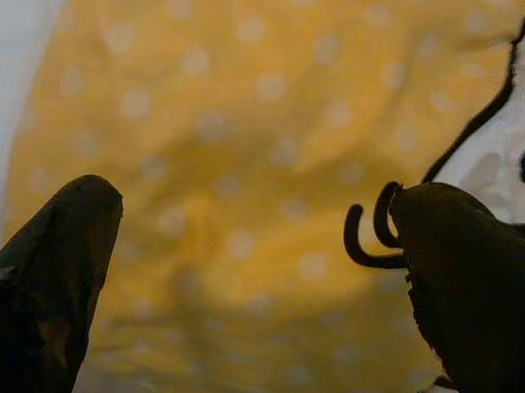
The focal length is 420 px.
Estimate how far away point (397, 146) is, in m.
0.17
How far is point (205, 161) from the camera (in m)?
0.17
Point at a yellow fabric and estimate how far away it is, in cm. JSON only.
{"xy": [247, 123], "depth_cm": 16.5}
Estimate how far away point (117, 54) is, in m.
0.17
